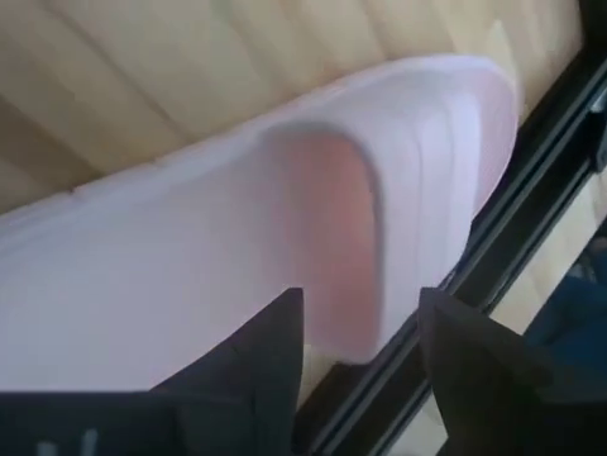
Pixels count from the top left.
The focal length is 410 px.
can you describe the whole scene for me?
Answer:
a smooth pale pink piece with a curved, folded-over end lies across a light wooden surface. two dark gripper fingers reach in from the bottom, and a black rail or frame runs diagonally on the right. there's a dark blue blurry patch near the right edge.
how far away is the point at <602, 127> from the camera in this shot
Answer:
approximately 26.5 centimetres
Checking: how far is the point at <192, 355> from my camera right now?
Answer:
approximately 17.6 centimetres
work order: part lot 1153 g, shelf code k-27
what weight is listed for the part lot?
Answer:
the part lot is listed at 1153 g.
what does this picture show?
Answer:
a close-up of a pale pink, curved plastic-looking object on a light wooden surface, with dark gripper fingers at the bottom edge.
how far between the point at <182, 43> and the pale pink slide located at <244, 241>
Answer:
approximately 7.5 centimetres
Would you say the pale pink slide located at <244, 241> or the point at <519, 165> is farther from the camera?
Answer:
the point at <519, 165>
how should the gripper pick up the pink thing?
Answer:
gently pinch the raised curved edge
